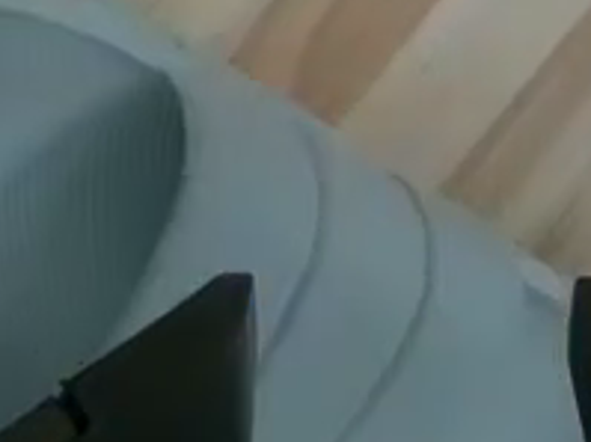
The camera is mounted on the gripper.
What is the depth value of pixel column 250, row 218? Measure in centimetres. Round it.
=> approx. 15 centimetres
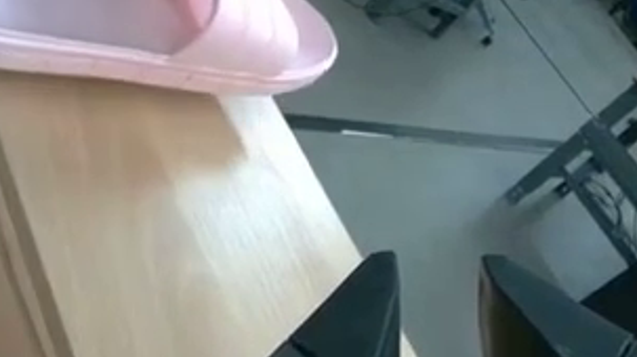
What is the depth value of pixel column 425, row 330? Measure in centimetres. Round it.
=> approx. 215 centimetres
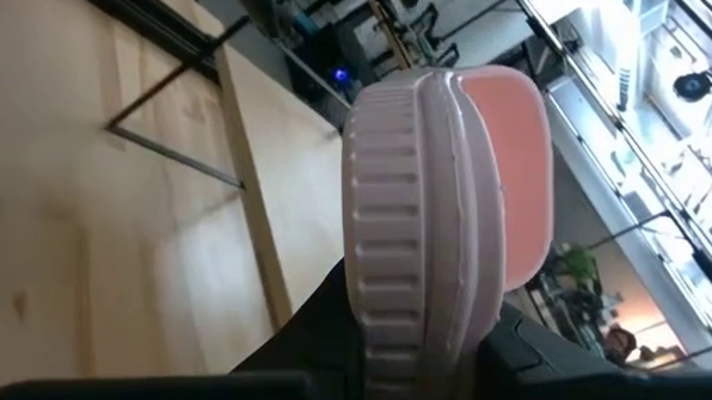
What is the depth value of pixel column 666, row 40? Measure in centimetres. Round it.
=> approx. 405 centimetres
